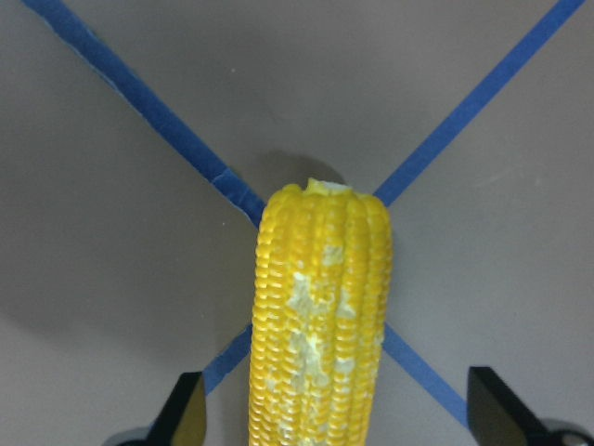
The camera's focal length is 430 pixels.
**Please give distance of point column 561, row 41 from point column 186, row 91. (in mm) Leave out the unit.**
178

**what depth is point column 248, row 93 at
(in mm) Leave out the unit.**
177

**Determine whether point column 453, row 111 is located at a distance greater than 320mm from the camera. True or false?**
false

